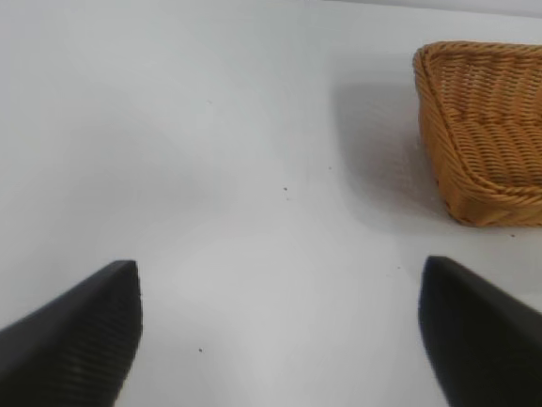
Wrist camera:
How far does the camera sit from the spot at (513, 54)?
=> 47.6 cm.
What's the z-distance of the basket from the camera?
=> 49.6 cm.
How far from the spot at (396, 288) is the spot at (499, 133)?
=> 21.6 cm.
